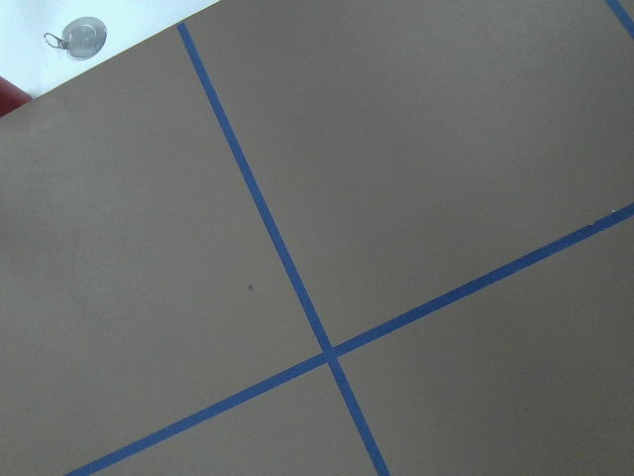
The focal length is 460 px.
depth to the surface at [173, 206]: 481 millimetres
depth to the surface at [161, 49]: 514 millimetres
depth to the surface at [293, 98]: 482 millimetres
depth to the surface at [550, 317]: 412 millimetres
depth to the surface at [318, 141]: 470 millimetres
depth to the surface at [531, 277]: 420 millimetres
